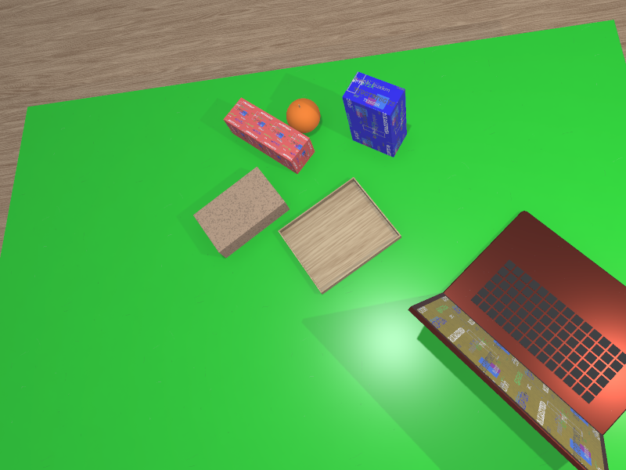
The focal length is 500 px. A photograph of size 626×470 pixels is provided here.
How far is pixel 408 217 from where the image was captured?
1.052m

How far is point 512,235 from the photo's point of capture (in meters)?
0.987

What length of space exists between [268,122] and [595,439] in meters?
0.864

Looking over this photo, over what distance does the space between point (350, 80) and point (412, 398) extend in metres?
0.727

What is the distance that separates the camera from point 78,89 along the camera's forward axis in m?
2.162

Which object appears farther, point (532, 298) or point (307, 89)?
point (307, 89)

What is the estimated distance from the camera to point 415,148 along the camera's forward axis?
3.604 feet

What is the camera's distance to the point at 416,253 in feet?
3.363

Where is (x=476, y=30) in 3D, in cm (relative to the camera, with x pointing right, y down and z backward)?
(61.6, -76.6, -186.7)

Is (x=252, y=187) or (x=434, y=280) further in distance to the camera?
(x=252, y=187)

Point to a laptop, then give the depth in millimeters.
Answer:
[541, 335], 920 millimeters

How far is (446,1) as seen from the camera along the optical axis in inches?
76.10

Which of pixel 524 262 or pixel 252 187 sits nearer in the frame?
pixel 524 262

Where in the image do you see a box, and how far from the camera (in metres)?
[270, 135], 1.104 metres

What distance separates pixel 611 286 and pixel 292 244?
2.048 ft

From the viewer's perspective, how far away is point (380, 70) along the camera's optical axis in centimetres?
117.8

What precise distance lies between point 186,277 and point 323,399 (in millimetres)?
403

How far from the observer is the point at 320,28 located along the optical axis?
2.011m

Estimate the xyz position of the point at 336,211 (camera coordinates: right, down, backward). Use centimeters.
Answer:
(5.0, -5.0, -108.5)
